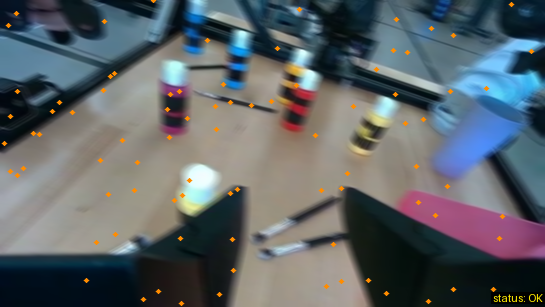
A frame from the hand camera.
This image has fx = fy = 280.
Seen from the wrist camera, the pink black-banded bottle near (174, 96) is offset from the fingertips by 13.4cm left.
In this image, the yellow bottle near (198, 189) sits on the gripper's left.
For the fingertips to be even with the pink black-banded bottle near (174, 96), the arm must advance 25.9cm.
